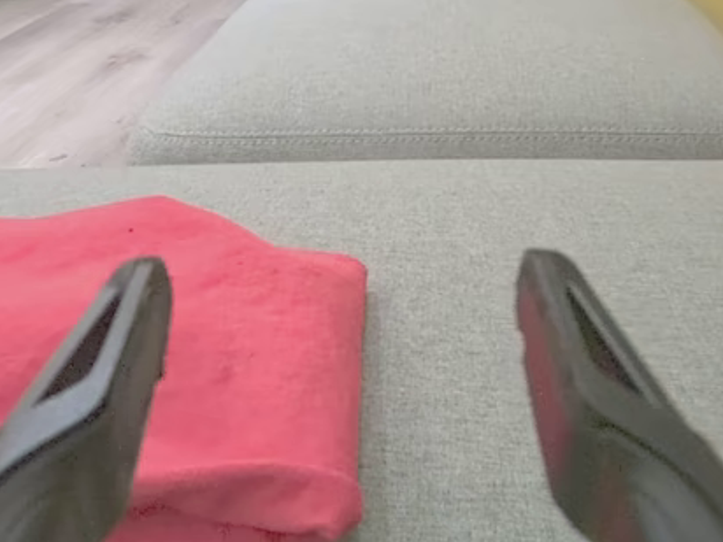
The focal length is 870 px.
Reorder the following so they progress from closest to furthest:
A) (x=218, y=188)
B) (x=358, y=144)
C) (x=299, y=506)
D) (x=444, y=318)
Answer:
(x=299, y=506)
(x=444, y=318)
(x=218, y=188)
(x=358, y=144)

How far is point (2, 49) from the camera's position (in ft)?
7.412

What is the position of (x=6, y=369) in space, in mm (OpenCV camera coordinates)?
(-106, 29, 256)

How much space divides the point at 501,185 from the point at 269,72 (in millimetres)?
333

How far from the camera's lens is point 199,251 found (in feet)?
1.006

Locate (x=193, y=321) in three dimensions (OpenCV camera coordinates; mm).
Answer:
(-54, 16, 279)

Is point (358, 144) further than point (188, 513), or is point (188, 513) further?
point (358, 144)

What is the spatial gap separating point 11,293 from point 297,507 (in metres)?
0.130

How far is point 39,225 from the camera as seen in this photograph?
334mm

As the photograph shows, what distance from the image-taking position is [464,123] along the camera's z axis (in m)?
0.650

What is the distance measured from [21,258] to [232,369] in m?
0.106

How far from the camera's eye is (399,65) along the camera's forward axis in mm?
712

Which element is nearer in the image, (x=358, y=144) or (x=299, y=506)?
(x=299, y=506)

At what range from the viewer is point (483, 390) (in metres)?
0.295

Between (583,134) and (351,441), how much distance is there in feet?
1.463

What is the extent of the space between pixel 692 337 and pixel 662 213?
0.364 feet

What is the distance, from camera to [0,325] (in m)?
0.269

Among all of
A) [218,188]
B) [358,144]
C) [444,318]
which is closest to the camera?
[444,318]

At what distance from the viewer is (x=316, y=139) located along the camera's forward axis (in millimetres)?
656

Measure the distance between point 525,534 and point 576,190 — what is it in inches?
9.37

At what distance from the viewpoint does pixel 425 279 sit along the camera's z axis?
1.175 feet

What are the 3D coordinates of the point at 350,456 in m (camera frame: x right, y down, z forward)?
(-0.003, 0.051, 0.243)
